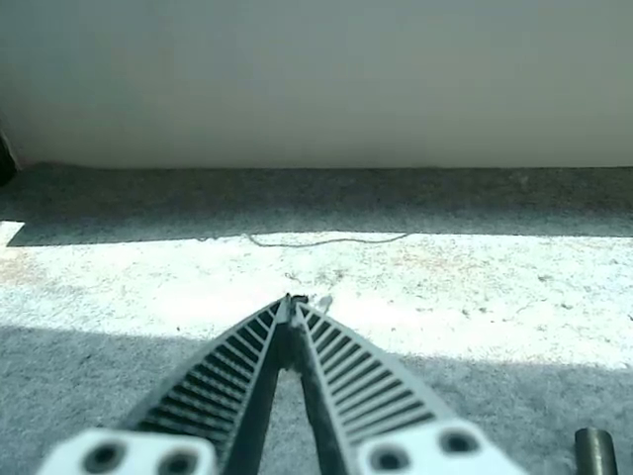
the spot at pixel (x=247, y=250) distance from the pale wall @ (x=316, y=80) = 7.5in
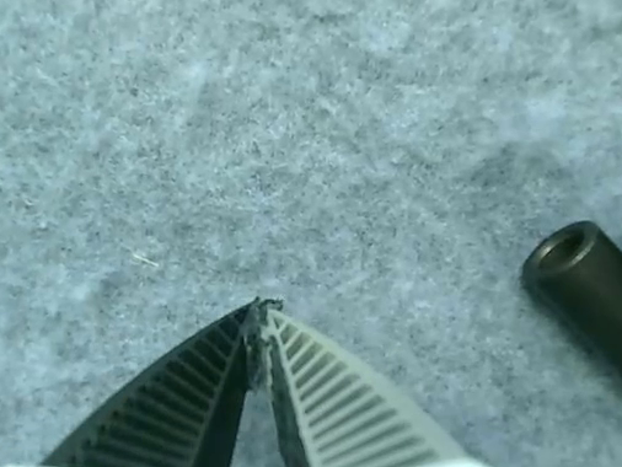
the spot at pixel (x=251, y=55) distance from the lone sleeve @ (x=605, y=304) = 3.5in
